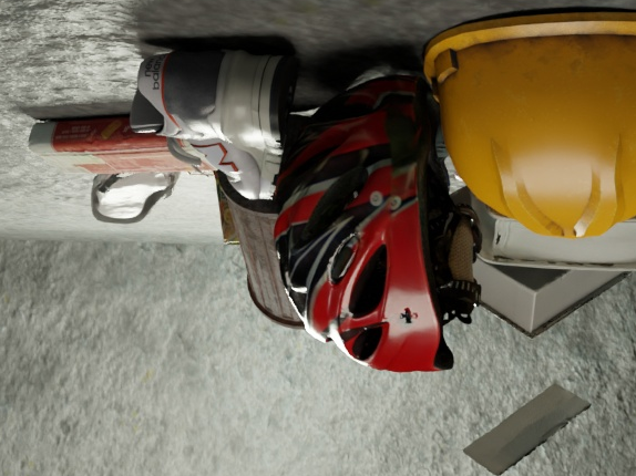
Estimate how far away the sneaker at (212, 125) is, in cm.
81.0
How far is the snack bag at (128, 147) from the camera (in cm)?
104.3
